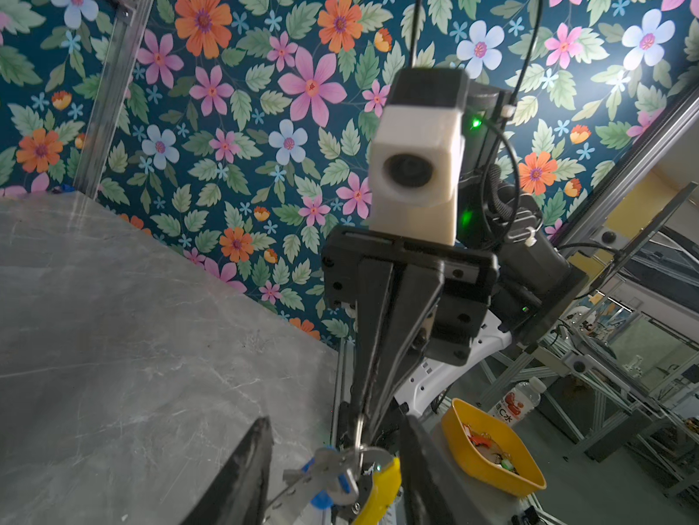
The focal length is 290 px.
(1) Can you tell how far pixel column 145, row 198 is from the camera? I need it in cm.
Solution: The depth of pixel column 145, row 198 is 70.4 cm.
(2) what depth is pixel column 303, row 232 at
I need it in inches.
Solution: Relative to the camera, pixel column 303, row 232 sits at a depth of 28.5 in.
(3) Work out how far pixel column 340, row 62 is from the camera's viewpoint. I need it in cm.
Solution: Pixel column 340, row 62 appears at a camera distance of 60.6 cm.
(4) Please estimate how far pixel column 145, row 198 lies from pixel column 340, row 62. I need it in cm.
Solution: The distance from pixel column 145, row 198 to pixel column 340, row 62 is 54.7 cm.
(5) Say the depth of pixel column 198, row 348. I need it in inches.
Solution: Pixel column 198, row 348 appears at a camera distance of 19.9 in.
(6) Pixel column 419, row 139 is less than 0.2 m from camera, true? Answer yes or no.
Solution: yes
